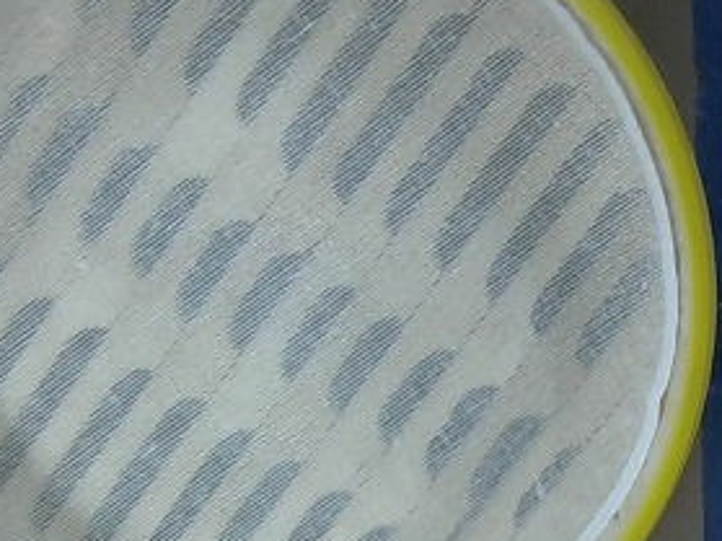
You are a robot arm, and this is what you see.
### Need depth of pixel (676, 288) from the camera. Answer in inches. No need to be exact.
12 in

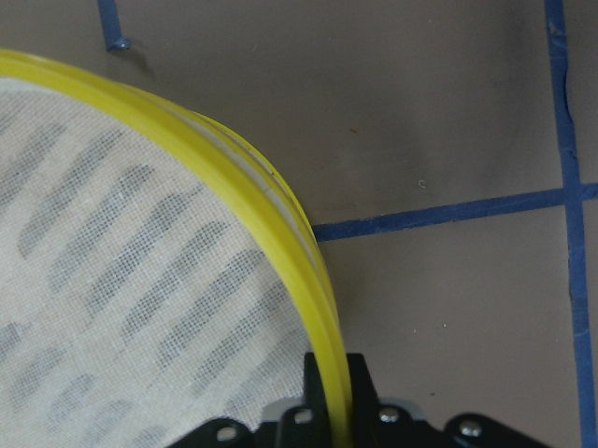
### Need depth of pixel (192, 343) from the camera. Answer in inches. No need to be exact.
7 in

